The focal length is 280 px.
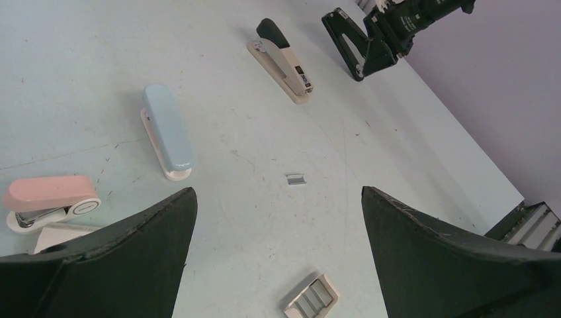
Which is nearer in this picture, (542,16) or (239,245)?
(239,245)

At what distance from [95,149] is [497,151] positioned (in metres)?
0.831

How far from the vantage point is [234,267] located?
299 millimetres

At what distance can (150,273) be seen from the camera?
0.097 meters

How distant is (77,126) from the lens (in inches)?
12.28

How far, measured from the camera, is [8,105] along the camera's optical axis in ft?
0.967

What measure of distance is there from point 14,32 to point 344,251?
1.600 feet

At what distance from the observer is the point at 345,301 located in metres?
0.328

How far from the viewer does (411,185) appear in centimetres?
49.2

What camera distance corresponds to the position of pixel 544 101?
0.609 metres

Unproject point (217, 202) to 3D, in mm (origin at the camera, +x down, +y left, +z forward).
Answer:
(49, 74, 331)

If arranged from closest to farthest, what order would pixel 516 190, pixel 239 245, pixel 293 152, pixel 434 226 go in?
pixel 434 226 → pixel 239 245 → pixel 293 152 → pixel 516 190

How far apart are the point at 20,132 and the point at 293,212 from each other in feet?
1.005

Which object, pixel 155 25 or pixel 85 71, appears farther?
pixel 155 25

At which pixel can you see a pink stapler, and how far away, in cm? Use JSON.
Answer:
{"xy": [49, 199], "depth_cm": 22.5}

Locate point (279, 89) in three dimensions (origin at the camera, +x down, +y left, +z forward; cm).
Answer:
(-12.0, 0.4, 48.8)

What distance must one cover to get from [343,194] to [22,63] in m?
0.431

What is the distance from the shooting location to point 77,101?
32.8 cm
